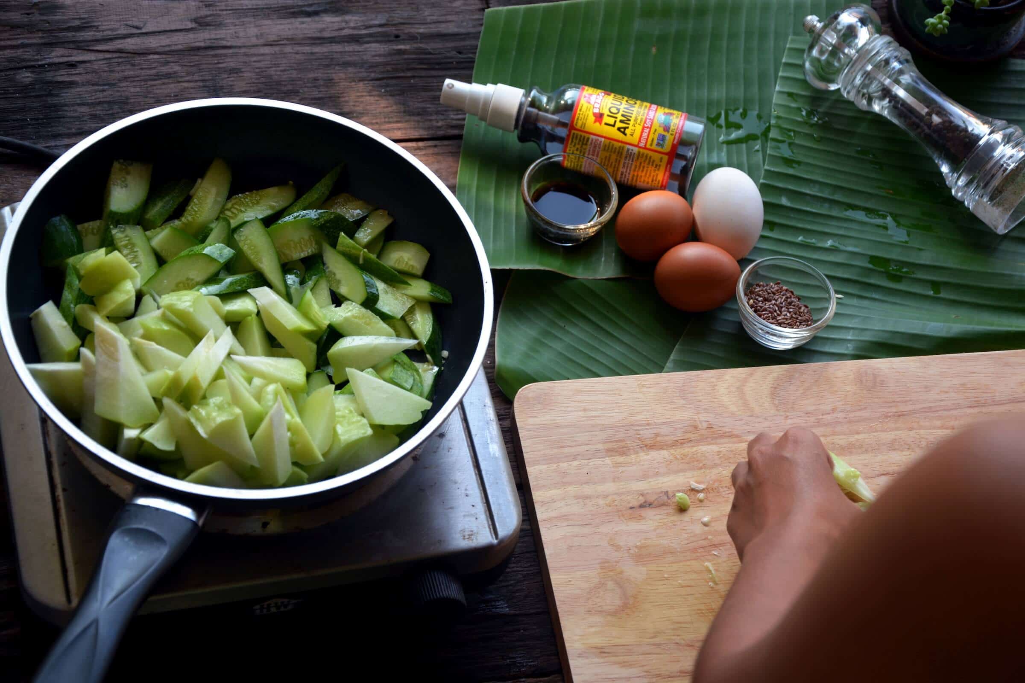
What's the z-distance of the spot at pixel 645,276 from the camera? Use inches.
25.0 inches

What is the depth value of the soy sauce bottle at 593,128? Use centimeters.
63.7 centimeters

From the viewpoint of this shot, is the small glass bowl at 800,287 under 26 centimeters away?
No

